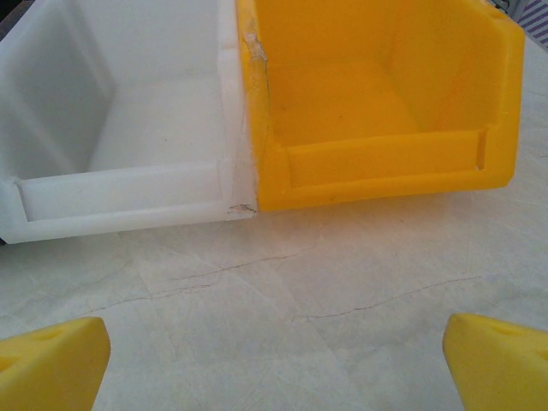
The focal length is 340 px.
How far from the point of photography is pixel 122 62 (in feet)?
0.883

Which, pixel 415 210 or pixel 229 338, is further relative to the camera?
pixel 415 210

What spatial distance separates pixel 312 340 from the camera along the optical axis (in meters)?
0.145

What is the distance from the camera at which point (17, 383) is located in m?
0.062

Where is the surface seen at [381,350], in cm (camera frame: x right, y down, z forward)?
(4.7, 6.1, 14.1)

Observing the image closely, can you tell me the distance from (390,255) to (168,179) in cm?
11.3

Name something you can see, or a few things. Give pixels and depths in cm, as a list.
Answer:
- orange bin (386,163): 15.2 cm
- white bin (120,193): 15.3 cm

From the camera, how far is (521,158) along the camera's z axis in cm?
20.2

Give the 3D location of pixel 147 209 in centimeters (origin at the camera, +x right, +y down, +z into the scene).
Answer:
(-5.6, 0.1, 15.4)

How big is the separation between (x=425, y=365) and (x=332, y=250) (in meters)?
0.064

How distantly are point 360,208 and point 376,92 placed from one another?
0.111 metres

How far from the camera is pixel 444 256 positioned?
0.165m

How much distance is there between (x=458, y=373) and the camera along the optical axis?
0.087m

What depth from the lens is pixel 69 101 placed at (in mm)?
211

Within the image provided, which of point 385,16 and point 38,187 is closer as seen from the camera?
point 38,187

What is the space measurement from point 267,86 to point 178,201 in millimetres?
65

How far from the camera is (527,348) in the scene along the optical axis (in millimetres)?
69

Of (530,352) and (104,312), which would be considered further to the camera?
(104,312)
